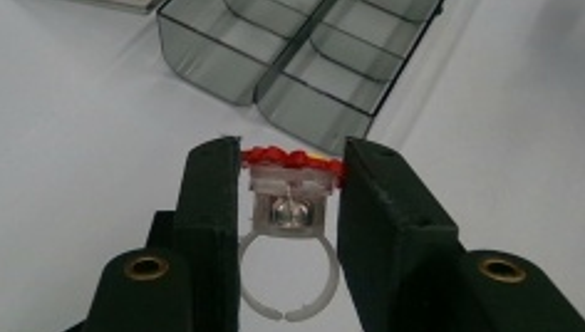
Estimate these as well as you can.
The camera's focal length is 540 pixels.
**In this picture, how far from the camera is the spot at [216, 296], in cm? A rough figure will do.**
8cm, roughly.

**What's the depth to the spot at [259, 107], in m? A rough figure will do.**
It's about 0.29m away.

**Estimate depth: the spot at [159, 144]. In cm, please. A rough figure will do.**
Roughly 28cm.

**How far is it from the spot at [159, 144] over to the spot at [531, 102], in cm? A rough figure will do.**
That's roughly 22cm.

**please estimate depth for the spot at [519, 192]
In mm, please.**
The spot at [519, 192] sits about 296mm away.

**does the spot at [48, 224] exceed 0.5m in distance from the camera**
no

